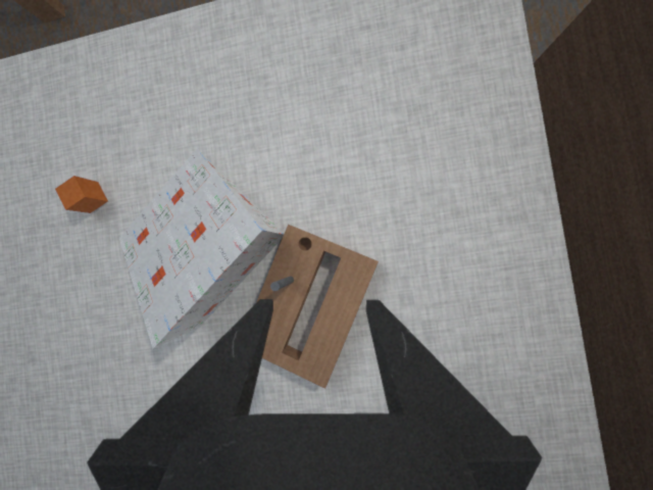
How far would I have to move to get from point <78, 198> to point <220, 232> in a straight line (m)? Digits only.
0.21
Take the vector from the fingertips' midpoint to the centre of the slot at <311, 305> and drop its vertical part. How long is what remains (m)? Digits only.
0.05
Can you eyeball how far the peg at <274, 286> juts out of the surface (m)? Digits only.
0.06
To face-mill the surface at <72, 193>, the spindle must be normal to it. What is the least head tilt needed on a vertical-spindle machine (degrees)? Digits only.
0
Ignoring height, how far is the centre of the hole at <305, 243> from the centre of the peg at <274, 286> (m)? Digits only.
0.04
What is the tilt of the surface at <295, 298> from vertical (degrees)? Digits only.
90
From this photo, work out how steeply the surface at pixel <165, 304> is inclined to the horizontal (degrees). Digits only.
26
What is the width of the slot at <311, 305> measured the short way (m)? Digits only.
0.02
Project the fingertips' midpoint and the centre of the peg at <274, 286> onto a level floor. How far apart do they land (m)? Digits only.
0.06
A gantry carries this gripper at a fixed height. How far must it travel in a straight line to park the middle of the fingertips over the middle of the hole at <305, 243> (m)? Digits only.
0.05
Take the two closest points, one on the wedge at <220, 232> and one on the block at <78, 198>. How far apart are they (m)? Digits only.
0.05
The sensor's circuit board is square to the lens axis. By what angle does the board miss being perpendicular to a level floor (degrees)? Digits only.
83
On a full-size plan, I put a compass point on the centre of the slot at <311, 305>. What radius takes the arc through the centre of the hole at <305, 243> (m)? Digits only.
0.07
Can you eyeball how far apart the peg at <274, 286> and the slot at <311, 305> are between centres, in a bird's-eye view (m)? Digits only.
0.04
